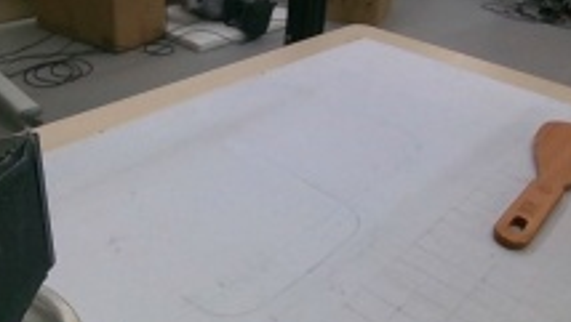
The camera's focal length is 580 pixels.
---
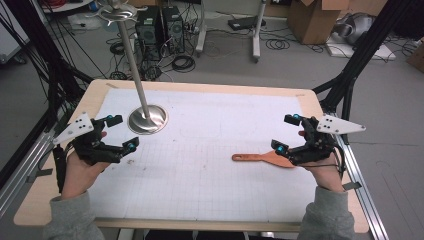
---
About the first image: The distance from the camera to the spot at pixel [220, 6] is 8.4 feet.
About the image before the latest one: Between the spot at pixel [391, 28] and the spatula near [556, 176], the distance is 8.4 feet.
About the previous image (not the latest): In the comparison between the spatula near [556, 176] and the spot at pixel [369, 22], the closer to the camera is the spatula near [556, 176].
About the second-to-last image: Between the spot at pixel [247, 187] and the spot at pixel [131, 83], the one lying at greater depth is the spot at pixel [131, 83].
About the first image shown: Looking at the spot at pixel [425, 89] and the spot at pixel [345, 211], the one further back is the spot at pixel [425, 89].
